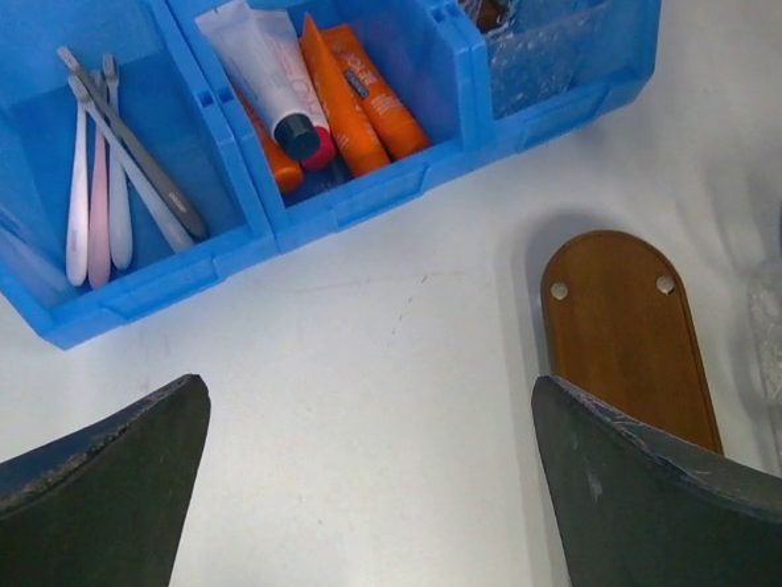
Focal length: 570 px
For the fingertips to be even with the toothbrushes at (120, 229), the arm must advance 23.0 centimetres.
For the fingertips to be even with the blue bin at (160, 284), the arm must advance 16.2 centimetres.
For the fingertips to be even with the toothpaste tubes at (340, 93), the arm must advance 32.1 centimetres.
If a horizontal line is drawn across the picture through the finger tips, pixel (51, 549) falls below it.
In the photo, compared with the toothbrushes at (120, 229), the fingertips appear lower.
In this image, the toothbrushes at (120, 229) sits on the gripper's left.
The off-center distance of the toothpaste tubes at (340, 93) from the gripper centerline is 2.3 centimetres to the left.
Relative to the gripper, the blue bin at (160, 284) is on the left.
